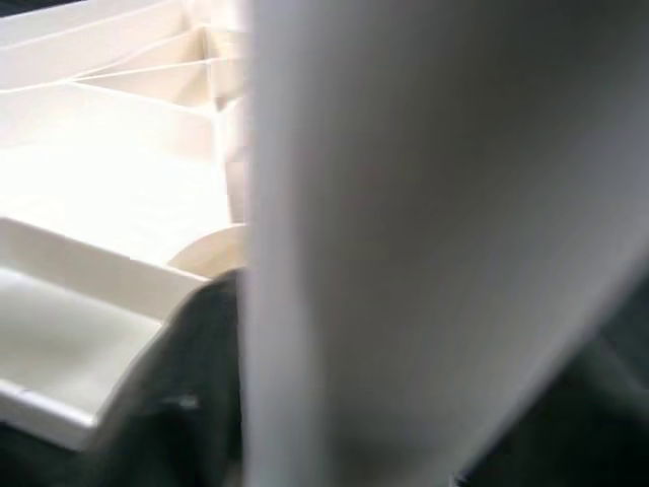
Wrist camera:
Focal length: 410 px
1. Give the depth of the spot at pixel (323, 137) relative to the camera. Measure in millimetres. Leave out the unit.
62
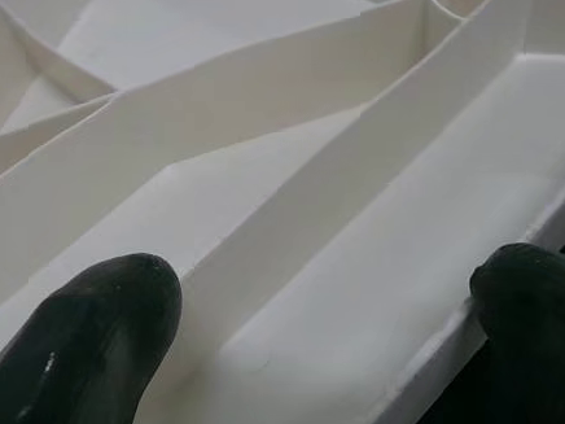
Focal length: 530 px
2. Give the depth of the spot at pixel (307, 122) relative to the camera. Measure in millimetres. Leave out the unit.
163
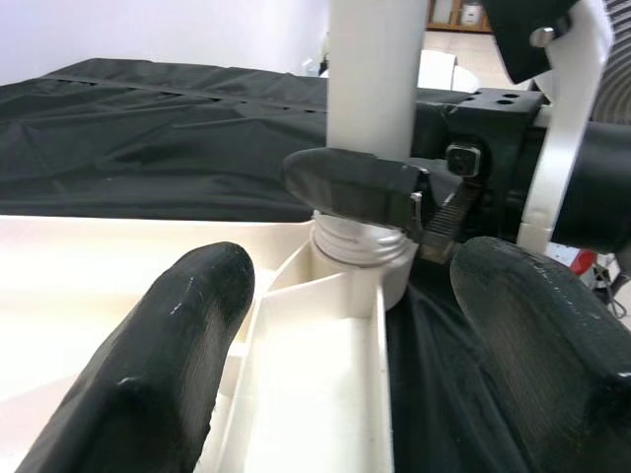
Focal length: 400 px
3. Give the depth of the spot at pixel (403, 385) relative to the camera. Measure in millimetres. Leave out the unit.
180
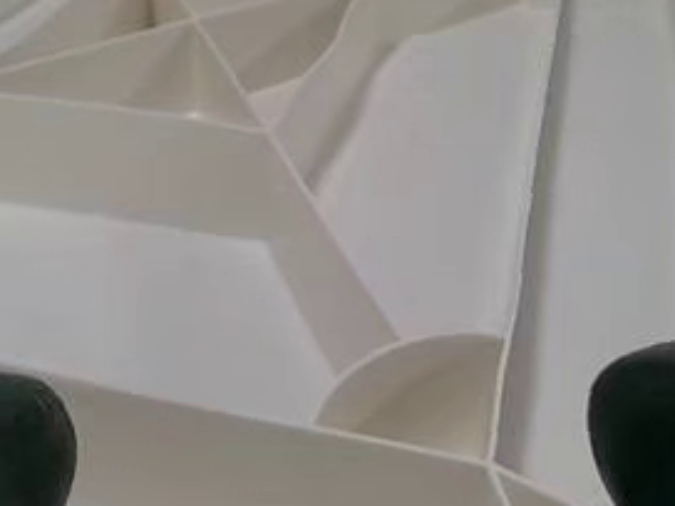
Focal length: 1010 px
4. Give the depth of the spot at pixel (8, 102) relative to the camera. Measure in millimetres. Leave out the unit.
246
